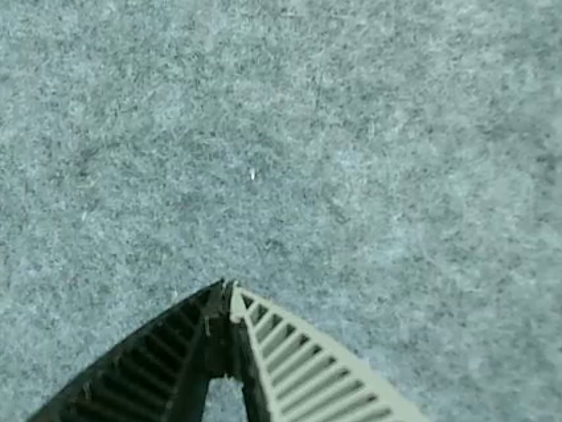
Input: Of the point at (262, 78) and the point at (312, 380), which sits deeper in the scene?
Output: The point at (262, 78)
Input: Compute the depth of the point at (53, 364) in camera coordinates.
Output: 5.9in
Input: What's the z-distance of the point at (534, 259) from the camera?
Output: 5.2in
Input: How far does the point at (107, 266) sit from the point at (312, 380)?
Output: 3.0in
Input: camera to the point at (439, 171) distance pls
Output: 5.5in
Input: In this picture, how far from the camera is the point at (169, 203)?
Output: 6.0in
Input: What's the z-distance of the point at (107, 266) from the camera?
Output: 6.0in
